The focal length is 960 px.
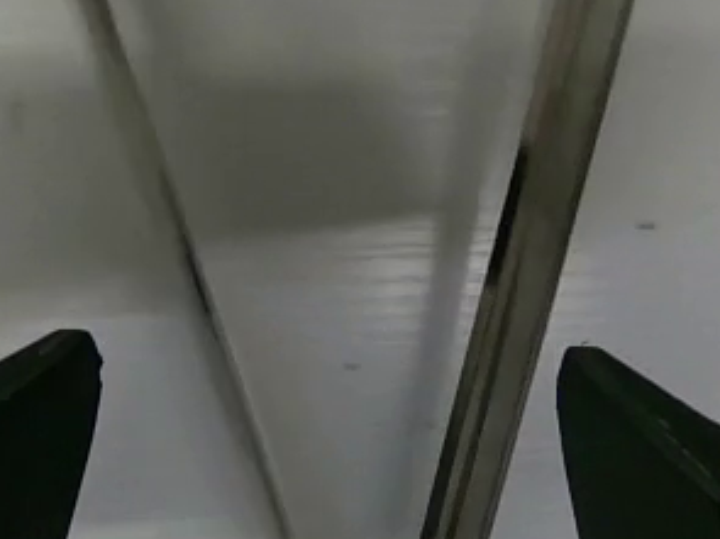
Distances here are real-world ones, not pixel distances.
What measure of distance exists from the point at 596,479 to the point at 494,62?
0.076m

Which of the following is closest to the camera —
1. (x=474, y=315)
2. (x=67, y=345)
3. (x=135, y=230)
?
(x=67, y=345)

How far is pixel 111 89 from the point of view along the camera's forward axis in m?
0.153

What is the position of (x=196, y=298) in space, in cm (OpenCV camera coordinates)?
(-2.9, 0.5, 17.1)

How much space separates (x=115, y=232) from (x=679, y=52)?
10.6 cm

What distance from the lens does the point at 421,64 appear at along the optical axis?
16.4 cm

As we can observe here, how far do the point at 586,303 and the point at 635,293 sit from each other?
0.42 inches

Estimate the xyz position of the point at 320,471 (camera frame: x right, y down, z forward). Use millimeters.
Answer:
(-8, 40, 192)

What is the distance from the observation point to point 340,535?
0.199 m

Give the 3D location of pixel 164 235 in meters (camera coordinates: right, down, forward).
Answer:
(-0.033, -0.006, 0.165)

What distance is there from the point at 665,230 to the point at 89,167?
110 mm

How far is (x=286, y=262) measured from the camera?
6.78 inches

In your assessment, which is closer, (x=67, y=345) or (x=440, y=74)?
(x=67, y=345)

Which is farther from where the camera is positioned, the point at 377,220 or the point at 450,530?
the point at 450,530

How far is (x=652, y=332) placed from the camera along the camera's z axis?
198 mm

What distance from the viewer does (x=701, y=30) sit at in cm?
17.4

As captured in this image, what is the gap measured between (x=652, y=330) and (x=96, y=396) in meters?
0.112

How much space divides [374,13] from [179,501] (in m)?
0.099

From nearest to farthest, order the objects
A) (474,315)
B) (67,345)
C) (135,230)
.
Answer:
1. (67,345)
2. (135,230)
3. (474,315)

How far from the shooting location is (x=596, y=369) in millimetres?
130

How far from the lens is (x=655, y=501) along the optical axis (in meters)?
0.101

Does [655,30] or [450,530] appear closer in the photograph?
[655,30]

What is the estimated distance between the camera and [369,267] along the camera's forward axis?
176 mm
